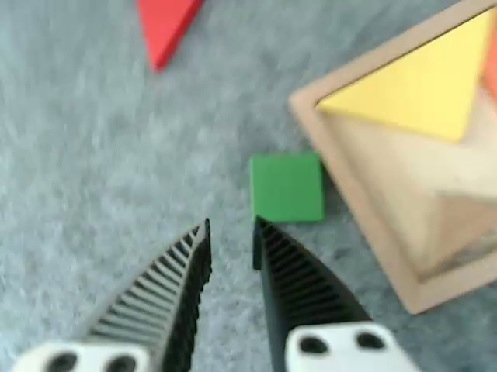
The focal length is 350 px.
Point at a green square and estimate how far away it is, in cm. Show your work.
Position in the image: (286, 187)
Edge pixels: (251, 189), (323, 185)
Apparent span = sqrt((323 - 251)^2 + (189 - 185)^2) = 72 px
Physical span ≈ 3.5 cm
Distance from the camera = focal length * physical span / apparent span = 350 * 3.5 / 72 = 17.0 cm
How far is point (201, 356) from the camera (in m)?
0.174
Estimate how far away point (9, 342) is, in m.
0.196
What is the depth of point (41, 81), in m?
0.212
